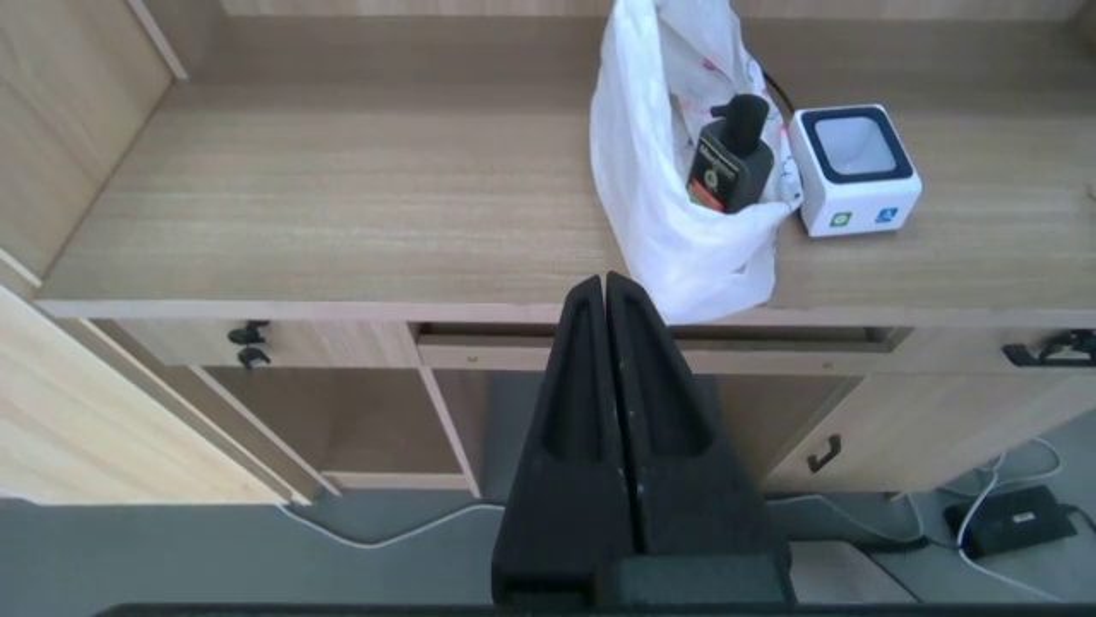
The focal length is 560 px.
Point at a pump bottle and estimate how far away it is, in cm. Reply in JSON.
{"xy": [730, 155], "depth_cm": 46.8}
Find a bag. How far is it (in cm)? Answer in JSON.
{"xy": [660, 223], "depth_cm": 41.3}
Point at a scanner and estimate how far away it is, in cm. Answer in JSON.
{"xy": [851, 167], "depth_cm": 52.0}
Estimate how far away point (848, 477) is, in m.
0.969
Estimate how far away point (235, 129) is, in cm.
63.3
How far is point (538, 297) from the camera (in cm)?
50.9
